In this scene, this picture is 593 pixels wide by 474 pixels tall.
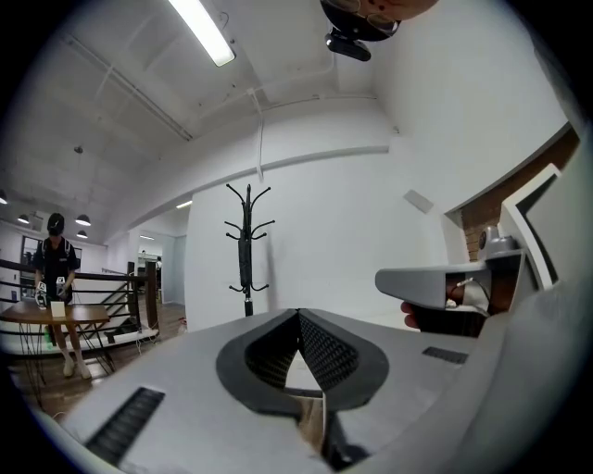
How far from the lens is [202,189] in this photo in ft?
5.112

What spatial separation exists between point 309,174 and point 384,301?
120.7 cm

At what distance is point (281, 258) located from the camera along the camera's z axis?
3.647ft

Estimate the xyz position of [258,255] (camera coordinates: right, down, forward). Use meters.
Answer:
(-0.337, 0.159, 1.169)

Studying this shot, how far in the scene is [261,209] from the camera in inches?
49.39

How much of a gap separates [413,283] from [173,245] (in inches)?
244.28

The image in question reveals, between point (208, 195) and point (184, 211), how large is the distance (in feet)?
9.796

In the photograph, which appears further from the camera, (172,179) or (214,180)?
(172,179)

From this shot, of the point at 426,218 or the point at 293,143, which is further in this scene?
the point at 293,143

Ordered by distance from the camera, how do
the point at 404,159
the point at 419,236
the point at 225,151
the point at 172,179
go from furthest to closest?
1. the point at 172,179
2. the point at 225,151
3. the point at 404,159
4. the point at 419,236

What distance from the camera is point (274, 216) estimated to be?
120.6 cm

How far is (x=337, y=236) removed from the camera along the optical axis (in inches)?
40.87

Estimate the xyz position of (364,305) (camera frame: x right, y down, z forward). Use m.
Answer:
(0.480, 0.497, 0.885)

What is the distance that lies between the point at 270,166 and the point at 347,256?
113.0 centimetres

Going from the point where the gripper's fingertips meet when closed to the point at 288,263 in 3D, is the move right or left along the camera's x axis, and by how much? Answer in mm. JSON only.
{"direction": "left", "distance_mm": 77}

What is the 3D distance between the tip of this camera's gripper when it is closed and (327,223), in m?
1.007

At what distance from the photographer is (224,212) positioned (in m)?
1.368

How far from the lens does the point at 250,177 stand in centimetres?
138.1

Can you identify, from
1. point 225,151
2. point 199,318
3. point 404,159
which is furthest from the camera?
point 225,151

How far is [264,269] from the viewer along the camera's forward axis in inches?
44.36

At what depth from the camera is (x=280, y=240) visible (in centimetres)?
114.5

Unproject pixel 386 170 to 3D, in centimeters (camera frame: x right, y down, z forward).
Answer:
(78.4, -57.9, 104.0)

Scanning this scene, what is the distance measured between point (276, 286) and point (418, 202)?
134.3 centimetres

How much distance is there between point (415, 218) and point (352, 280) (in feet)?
2.319

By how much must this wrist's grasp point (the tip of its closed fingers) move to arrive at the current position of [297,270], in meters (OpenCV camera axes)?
(-0.004, 0.211, 0.949)

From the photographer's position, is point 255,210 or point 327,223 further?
point 255,210

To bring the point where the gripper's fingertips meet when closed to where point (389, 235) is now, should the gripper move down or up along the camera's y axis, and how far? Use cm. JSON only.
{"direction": "up", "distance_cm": 6.1}
